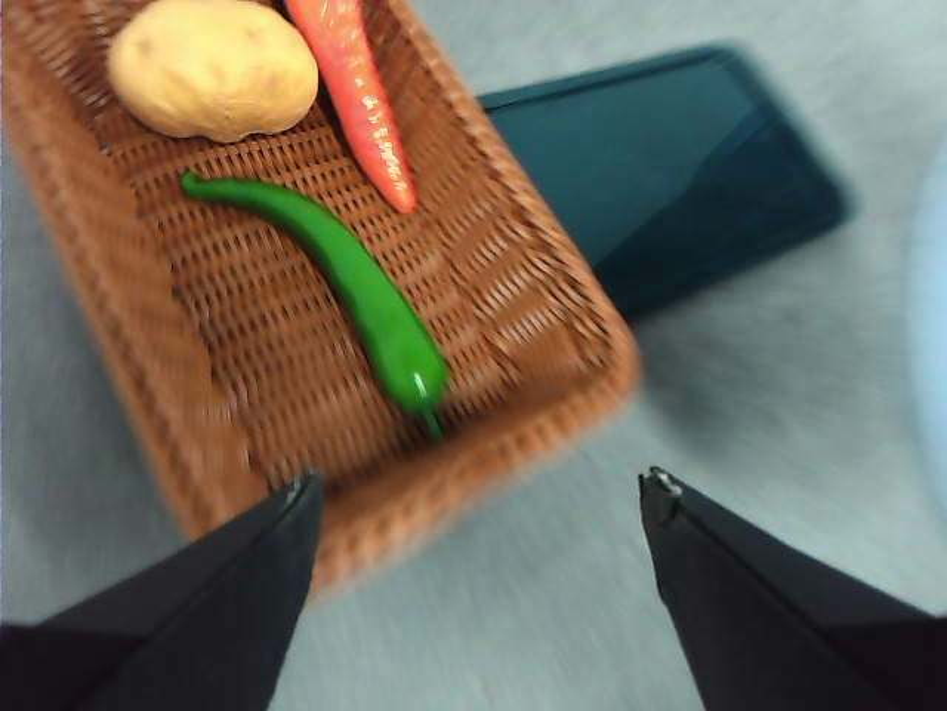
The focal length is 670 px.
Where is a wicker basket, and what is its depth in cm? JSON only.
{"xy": [132, 341], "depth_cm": 24.8}
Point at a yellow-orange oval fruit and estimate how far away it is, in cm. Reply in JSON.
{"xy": [216, 67], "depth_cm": 30.7}
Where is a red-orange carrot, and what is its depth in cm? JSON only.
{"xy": [363, 104], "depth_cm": 34.3}
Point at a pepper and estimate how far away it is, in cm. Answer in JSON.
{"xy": [357, 288], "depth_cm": 30.9}
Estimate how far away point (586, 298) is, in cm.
31.1
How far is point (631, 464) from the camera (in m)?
0.353
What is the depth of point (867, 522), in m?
0.376
